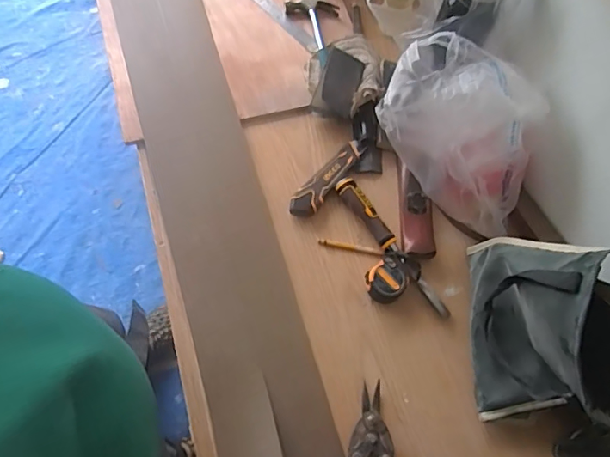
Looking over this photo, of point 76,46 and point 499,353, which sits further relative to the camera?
point 76,46

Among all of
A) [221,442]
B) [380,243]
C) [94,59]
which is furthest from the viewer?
[94,59]

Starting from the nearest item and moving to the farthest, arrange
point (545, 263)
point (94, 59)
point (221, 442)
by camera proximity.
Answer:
point (545, 263)
point (221, 442)
point (94, 59)

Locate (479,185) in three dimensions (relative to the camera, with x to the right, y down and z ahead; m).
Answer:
(0.263, -0.064, 0.743)

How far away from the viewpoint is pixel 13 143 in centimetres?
154.7

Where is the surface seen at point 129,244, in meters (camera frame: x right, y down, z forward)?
(-0.507, 0.046, 1.439)

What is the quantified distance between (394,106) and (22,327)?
0.55 m

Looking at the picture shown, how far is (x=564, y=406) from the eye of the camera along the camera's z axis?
2.240ft

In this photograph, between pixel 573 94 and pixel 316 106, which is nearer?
pixel 573 94

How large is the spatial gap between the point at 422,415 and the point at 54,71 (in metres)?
1.58

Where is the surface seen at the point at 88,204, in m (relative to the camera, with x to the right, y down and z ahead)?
(-0.642, -0.070, 1.480)

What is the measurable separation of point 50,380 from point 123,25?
83.8 cm

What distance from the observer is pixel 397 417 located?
702mm

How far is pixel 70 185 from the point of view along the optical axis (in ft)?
4.92

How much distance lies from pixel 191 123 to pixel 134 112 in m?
0.10

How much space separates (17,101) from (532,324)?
5.369ft

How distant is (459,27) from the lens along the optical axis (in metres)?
0.71

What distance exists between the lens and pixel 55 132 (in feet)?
5.16

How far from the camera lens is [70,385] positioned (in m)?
0.27

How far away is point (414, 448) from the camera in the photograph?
0.69 m

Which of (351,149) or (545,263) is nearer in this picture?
(545,263)

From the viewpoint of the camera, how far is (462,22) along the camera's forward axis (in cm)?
70.7

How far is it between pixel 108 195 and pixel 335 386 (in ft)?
3.44
